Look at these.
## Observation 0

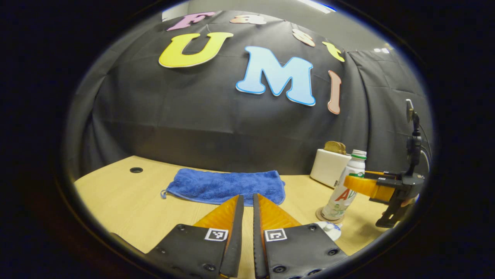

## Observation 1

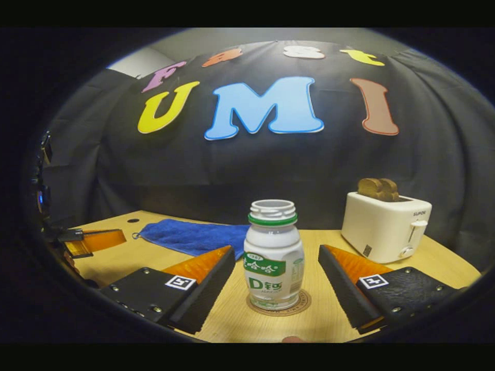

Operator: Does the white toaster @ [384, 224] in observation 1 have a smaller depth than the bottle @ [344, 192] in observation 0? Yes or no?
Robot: yes
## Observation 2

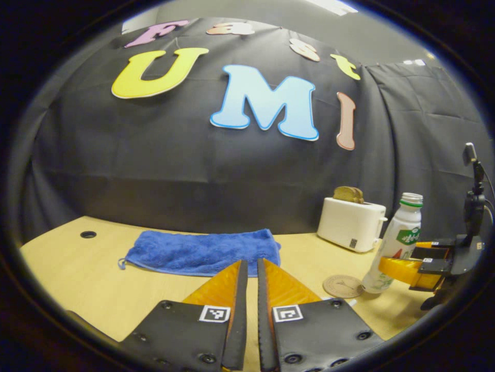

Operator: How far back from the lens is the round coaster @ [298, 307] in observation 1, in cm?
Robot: 13.2
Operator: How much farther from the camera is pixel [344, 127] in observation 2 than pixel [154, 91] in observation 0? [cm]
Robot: 18.4
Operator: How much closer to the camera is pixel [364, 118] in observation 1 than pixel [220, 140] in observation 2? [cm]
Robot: 20.3
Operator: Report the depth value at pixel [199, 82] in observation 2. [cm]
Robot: 46.9
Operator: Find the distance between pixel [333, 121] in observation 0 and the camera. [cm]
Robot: 58.1
